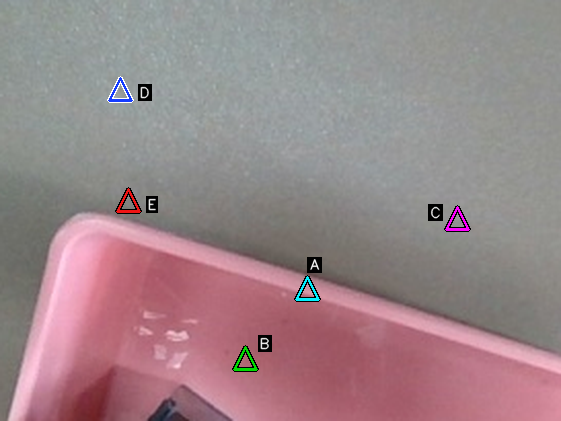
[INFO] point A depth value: 0.165 metres
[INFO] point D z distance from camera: 0.215 metres
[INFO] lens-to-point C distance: 0.218 metres
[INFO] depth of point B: 0.217 metres
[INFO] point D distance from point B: 0.080 metres
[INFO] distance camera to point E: 0.216 metres
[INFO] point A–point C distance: 0.069 metres
